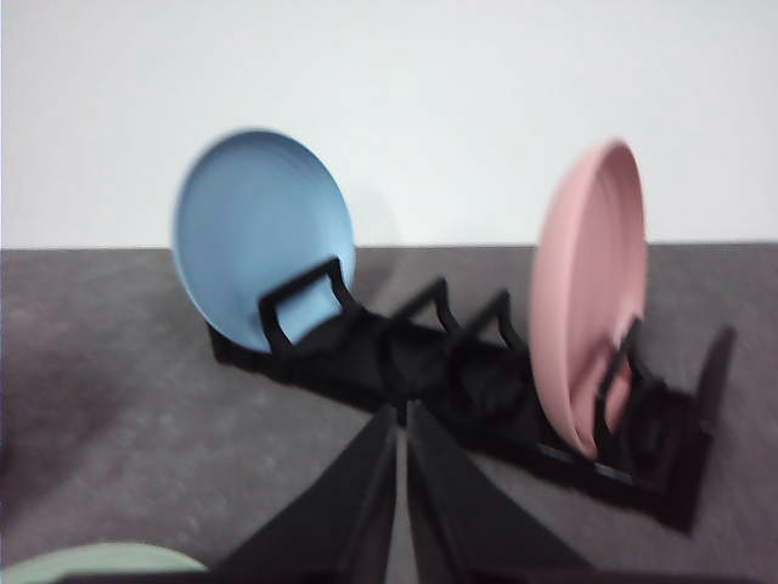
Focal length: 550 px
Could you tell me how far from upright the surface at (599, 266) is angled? about 6°
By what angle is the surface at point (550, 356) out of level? about 88°
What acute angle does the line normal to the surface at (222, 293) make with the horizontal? about 15°
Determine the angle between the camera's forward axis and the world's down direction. about 64°
